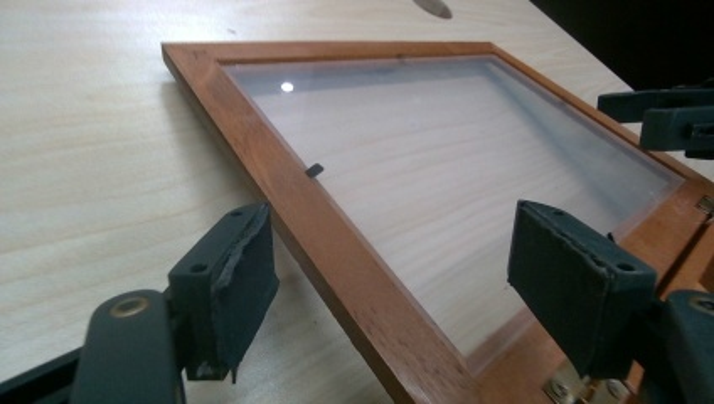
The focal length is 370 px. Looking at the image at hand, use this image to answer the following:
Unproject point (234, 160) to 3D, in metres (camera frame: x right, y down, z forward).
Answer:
(-0.043, -0.014, 0.127)

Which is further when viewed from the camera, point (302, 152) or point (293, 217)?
point (302, 152)

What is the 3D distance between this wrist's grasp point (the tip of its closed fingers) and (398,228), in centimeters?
5.9

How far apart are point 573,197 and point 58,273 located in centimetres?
26.2

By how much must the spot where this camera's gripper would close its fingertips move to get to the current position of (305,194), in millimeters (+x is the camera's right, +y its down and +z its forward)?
(-26, -10, 5)

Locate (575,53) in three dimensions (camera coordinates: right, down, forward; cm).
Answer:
(26.7, -18.3, 44.5)

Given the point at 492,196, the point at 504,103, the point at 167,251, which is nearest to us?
the point at 167,251

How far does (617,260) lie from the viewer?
0.221 feet

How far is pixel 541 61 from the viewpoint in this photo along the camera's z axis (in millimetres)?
380

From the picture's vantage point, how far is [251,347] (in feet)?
0.386

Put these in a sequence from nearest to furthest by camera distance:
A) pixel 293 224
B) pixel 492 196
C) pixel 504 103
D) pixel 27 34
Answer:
pixel 293 224, pixel 27 34, pixel 492 196, pixel 504 103

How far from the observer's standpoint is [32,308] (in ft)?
0.335

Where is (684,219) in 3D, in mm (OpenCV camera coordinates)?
(184, 10, 204)

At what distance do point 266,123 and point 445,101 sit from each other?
0.490ft

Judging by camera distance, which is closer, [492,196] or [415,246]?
[415,246]

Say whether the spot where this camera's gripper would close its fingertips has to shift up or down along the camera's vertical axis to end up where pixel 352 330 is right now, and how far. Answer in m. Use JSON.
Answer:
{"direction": "down", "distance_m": 0.024}

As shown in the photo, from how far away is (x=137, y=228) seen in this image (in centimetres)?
12.6

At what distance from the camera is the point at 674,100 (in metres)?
0.257

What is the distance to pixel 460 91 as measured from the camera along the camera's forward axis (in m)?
0.272

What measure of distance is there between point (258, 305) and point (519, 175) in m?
0.201

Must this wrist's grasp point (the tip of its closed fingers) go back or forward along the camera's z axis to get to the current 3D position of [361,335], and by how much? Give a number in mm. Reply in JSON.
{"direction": "back", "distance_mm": 26}

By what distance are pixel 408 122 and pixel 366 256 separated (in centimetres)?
14.0

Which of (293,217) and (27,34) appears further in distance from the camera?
(27,34)

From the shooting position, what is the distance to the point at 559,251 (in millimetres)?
78

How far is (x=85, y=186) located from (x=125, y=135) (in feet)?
0.090

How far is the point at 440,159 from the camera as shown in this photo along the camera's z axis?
0.215 metres

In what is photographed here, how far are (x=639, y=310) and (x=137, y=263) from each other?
0.440 ft
